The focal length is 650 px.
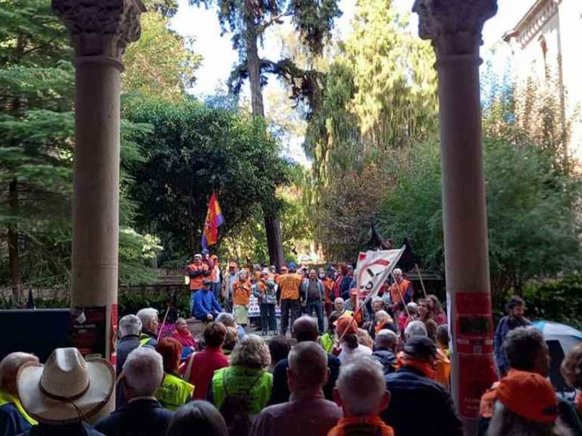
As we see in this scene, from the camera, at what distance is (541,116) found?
22.8 meters

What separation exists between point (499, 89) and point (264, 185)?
973 cm

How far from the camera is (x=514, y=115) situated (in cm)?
2293

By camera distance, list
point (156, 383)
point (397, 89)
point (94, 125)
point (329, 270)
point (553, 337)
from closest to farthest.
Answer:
point (156, 383), point (94, 125), point (553, 337), point (329, 270), point (397, 89)

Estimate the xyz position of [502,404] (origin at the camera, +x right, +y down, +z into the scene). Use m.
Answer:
(0.97, 0.86, 2.94)

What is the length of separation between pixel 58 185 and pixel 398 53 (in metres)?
18.9

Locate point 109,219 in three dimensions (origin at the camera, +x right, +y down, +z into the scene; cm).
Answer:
(-170, 2, 621)

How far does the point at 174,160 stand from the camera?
24504 mm

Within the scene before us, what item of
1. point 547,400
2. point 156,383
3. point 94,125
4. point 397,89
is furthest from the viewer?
point 397,89

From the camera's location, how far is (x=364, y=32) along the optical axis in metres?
29.4

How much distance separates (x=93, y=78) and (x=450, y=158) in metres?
3.47

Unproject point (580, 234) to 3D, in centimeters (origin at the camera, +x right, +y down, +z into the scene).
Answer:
(845, 48, 1865)

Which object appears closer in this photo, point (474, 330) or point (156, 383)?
point (156, 383)

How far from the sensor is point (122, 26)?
6.56 meters

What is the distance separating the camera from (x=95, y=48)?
635 centimetres

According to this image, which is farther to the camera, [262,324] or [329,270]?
[329,270]

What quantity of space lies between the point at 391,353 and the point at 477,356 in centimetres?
75

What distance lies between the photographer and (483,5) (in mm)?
6088

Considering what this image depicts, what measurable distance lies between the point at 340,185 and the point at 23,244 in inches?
576

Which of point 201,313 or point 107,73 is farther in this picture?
point 201,313

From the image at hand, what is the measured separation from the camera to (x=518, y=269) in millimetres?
18271

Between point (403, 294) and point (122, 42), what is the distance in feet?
30.8

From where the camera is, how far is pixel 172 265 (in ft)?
81.6
